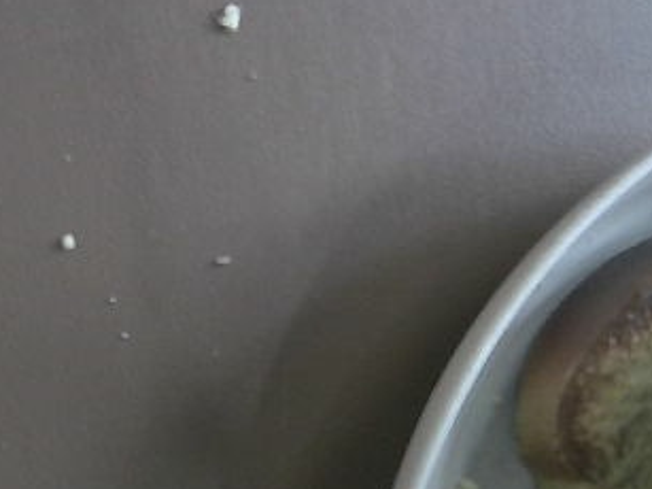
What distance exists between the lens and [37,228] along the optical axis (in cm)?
15.1

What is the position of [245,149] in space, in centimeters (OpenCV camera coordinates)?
(-1.3, -1.6, 16.3)

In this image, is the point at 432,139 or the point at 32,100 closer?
the point at 32,100

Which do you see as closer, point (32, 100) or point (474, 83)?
point (32, 100)

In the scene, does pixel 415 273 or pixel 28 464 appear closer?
pixel 28 464

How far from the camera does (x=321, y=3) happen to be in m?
0.168

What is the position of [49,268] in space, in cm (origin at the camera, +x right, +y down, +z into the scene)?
(-4.3, 0.4, 15.2)

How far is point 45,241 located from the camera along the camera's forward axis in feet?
0.496

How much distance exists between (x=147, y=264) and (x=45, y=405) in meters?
0.027

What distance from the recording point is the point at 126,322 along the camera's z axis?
0.157 metres

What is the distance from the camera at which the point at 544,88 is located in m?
0.186

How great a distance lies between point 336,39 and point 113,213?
0.048 metres

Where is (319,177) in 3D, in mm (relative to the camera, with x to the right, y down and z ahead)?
(-1, -11, 169)

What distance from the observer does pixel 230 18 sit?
0.161 metres

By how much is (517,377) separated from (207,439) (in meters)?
0.054

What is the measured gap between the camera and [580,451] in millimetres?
162

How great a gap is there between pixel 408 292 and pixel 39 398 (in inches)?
2.61

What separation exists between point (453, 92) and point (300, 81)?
1.16 inches

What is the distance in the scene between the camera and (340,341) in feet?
0.566

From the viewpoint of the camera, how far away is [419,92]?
0.176 meters
